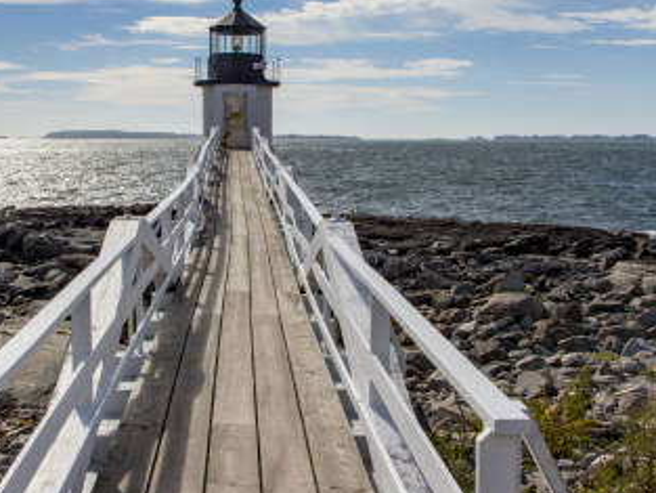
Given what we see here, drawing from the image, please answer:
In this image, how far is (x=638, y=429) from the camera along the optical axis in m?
7.06

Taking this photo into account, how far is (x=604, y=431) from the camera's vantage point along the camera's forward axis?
7384 millimetres

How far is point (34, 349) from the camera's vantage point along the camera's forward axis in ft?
8.88

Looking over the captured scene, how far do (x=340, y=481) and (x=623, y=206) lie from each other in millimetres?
36974

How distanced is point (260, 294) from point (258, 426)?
368 centimetres

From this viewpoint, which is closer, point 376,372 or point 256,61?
point 376,372

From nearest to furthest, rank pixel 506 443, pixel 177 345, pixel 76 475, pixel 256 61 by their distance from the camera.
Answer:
pixel 506 443
pixel 76 475
pixel 177 345
pixel 256 61

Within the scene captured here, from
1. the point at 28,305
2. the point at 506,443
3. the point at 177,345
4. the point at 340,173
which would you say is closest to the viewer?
the point at 506,443

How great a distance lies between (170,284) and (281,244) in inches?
132

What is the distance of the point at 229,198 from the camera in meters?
16.4

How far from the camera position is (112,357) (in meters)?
4.73

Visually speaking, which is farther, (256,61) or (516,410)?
(256,61)

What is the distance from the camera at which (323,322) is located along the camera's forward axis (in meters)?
6.39

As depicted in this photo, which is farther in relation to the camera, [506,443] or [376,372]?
[376,372]

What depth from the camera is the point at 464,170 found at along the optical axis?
224 ft

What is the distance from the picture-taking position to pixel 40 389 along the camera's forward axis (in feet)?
25.8

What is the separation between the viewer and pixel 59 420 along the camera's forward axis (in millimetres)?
3022

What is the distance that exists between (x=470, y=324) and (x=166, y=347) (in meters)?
6.58

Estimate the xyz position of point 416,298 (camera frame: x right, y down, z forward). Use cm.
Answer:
(156, 94, 1448)

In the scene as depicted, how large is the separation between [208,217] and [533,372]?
6522mm

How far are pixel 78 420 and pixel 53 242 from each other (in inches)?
591

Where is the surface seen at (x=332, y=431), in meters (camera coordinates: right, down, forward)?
(0.02, 1.08, 4.69)

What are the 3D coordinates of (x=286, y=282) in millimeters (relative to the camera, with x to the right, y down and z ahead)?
(-487, 403, 8981)
